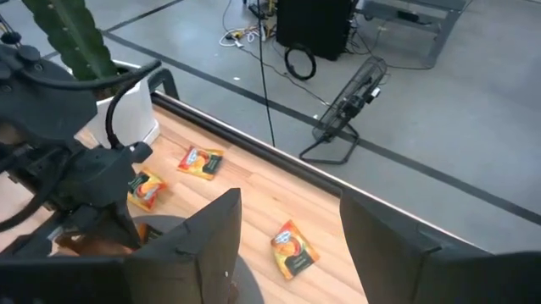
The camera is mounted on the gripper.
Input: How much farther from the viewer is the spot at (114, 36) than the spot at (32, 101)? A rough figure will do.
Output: It's 2.4 m farther away.
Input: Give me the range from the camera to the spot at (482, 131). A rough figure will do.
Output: The spot at (482, 131) sits about 1.9 m away.
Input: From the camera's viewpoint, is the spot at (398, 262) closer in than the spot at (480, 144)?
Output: yep
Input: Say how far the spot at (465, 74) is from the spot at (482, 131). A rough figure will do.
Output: Somewhere around 0.7 m.
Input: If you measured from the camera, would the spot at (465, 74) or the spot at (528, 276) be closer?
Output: The spot at (528, 276) sits closer.
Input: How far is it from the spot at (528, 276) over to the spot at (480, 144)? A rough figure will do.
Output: The distance is about 2.2 m.
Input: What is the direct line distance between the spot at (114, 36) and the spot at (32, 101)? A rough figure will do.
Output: ~2.9 m
